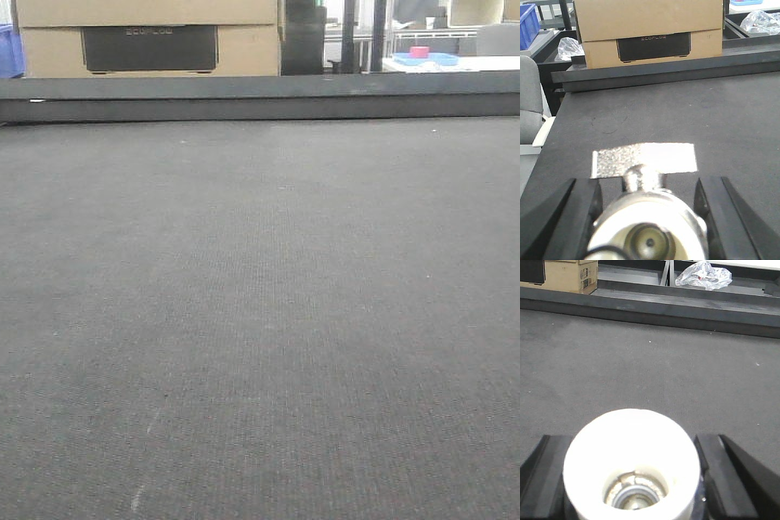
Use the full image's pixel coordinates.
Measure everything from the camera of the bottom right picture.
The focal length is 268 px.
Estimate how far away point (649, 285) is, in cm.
107.2
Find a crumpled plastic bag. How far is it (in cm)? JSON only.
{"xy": [703, 274], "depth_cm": 146.7}
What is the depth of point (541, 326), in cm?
84.0
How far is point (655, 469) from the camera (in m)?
0.10
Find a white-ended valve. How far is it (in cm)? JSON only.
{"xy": [623, 433], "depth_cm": 11.2}
